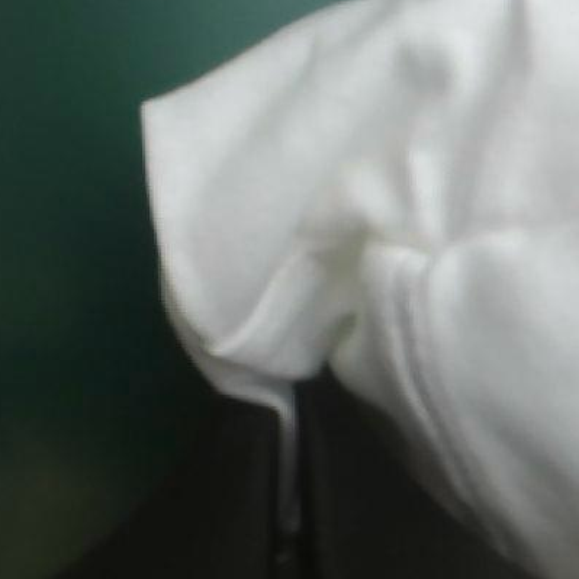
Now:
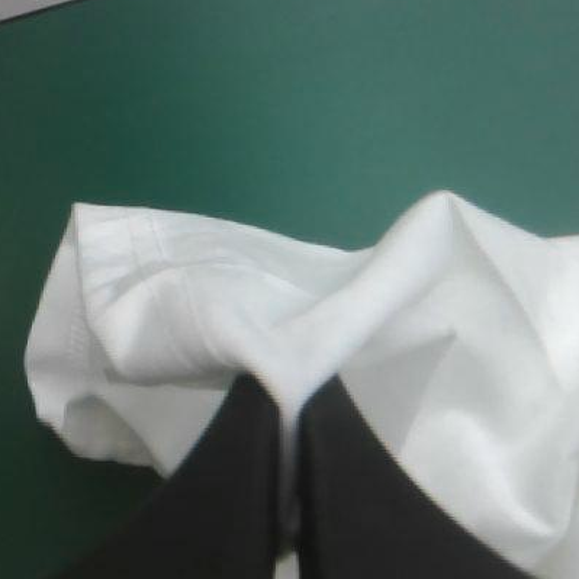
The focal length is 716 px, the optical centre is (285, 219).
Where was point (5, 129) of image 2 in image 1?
out of view
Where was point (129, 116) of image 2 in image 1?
out of view
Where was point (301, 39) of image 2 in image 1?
out of view
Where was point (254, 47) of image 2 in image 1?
out of view
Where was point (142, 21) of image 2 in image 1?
out of view
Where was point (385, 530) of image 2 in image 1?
on the gripper
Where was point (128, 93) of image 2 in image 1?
out of view
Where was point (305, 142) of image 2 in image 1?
out of view
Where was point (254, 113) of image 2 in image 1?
out of view
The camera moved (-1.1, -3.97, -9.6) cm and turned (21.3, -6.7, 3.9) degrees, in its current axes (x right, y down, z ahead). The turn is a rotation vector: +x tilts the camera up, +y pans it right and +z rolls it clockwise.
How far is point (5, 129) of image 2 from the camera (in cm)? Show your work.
Same point in image 1: out of view, so can't triangulate
Depth by eye ≈ 27.2 cm
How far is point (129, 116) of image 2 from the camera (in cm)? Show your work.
Same point in image 1: out of view, so can't triangulate
Depth by eye ≈ 27.0 cm
